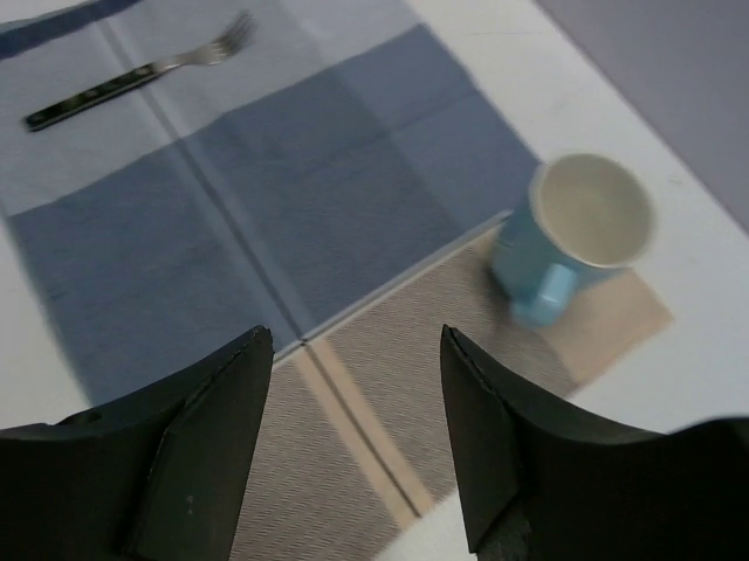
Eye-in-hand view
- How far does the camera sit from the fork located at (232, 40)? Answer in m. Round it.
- 0.43 m
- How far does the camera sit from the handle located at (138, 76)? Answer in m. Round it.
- 0.40 m
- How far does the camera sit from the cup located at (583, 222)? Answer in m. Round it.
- 0.29 m
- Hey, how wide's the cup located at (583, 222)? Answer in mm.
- 71 mm
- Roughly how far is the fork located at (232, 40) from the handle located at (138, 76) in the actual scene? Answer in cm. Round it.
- 9 cm
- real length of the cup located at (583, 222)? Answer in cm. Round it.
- 12 cm
